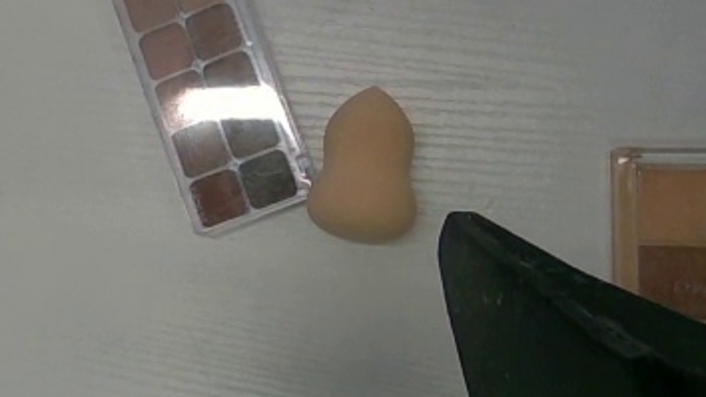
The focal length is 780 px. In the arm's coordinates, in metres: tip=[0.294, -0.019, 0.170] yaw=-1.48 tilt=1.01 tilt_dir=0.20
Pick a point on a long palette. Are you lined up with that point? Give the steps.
Long palette: pixel (202, 68)
Going straight down, the gripper lands at: (290, 227)
Offset right in the picture ≈ -0.034 m
Offset up in the picture ≈ 0.062 m
Picture right, in the arm's axes = (cos(yaw), sin(yaw)) = (cos(-1.48), sin(-1.48)) = (0.091, -0.996)
Picture up, in the arm's axes = (-sin(yaw), cos(yaw)) = (0.996, 0.091)
Move = offset right * picture right + offset up * picture up = -0.034 * (0.091, -0.996) + 0.062 * (0.996, 0.091) = (0.059, 0.040) m
Goal = tip + move = (0.294, -0.019) + (0.059, 0.040) = (0.353, 0.021) m
Length of the move = sqrt(0.059^2 + 0.040^2) = 0.071 m
Lined up (within 0.02 m)? 0.071 >= 0.02, so no
